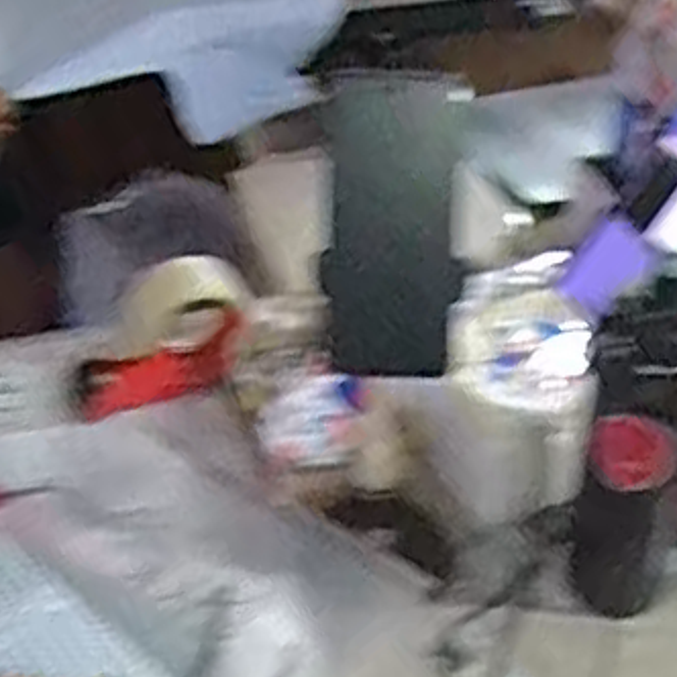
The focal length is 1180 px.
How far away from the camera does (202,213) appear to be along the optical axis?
150.9cm

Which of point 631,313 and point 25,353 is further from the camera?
point 25,353

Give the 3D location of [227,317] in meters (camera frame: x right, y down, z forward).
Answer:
(-0.099, -0.019, 1.070)

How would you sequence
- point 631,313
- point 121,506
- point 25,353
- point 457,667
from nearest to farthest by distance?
1. point 631,313
2. point 457,667
3. point 121,506
4. point 25,353

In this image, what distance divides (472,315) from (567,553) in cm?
24.2

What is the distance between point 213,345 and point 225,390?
42 millimetres

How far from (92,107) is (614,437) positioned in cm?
102.6

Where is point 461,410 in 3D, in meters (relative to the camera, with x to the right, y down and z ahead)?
(0.090, 0.053, 0.855)

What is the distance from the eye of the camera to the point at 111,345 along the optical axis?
1.065 metres

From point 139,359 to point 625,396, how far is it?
1.636 ft

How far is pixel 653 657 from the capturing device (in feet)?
2.622

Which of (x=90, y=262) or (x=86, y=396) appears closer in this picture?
(x=86, y=396)

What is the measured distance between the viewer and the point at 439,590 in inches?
33.89

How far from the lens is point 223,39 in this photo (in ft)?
5.182

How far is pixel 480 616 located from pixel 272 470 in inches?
8.00

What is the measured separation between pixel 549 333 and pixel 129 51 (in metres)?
0.802

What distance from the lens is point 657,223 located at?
92.7 cm

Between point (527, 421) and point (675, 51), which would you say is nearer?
point (527, 421)

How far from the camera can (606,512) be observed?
2.834ft

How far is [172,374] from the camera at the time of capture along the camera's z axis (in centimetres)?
105.7

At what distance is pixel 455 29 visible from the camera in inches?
70.32

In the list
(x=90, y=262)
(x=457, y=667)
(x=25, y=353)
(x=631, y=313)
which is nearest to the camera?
(x=631, y=313)

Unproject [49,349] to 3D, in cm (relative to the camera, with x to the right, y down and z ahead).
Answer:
(-26.2, 1.0, 109.9)
